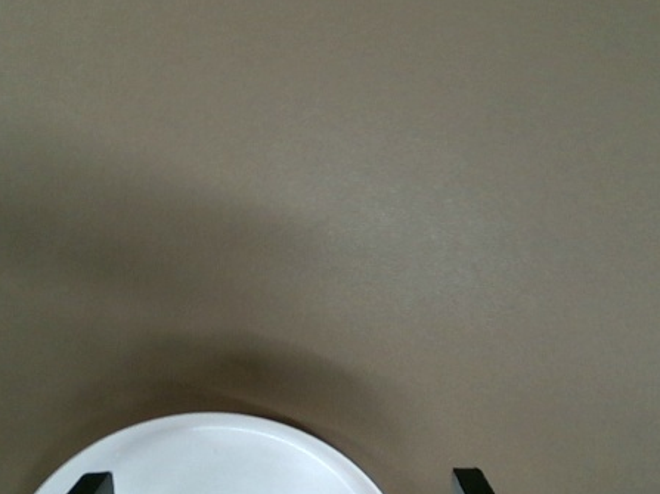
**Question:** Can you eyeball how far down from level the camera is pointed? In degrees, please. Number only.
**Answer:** 84

